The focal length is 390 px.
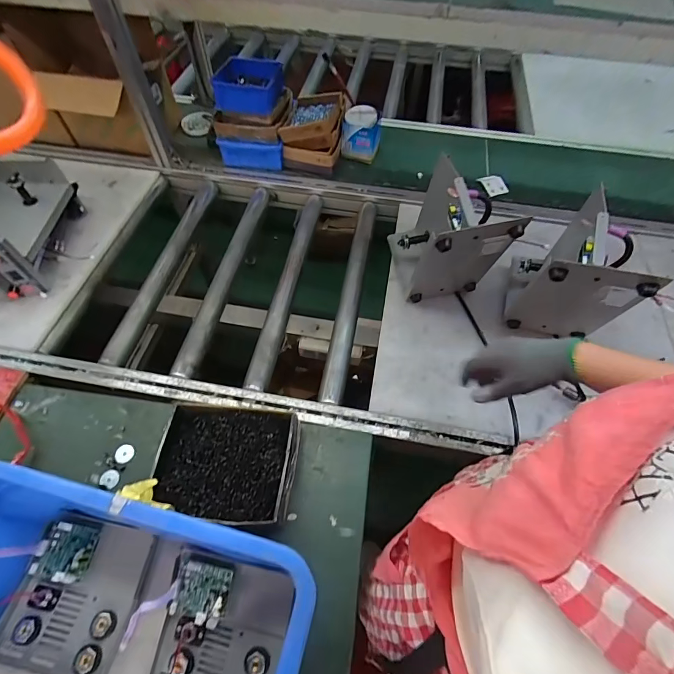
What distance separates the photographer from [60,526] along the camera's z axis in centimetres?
53.9

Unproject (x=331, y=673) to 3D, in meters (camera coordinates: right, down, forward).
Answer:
(-0.007, 0.443, 0.509)

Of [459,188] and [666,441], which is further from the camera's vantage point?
[459,188]

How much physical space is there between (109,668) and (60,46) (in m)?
1.240

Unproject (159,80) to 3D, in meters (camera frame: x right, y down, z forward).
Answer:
(-0.458, -0.663, 0.998)

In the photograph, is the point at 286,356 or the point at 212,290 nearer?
the point at 212,290

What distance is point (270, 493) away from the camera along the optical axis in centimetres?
56.7

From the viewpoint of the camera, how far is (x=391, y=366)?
0.754m

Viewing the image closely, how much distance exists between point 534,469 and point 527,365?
239 mm

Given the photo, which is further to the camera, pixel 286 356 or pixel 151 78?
pixel 286 356

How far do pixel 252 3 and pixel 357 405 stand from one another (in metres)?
1.158

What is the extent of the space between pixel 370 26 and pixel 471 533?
37.06 inches

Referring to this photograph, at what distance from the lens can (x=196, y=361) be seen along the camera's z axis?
76.9cm

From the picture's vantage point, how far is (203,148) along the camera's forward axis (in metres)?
1.093

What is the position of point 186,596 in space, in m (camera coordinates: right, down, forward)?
(-0.189, 0.326, 0.485)

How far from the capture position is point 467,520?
0.844 ft

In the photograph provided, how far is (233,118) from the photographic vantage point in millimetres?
966

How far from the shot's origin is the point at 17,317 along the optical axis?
0.829 m

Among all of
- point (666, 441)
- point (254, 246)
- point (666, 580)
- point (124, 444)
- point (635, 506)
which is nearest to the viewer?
point (666, 580)

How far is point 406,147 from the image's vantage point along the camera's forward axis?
123.0 cm

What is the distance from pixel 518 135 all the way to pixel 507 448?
1048 millimetres

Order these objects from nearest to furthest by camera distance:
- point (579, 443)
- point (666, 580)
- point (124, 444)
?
point (666, 580), point (579, 443), point (124, 444)

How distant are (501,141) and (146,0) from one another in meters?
0.981
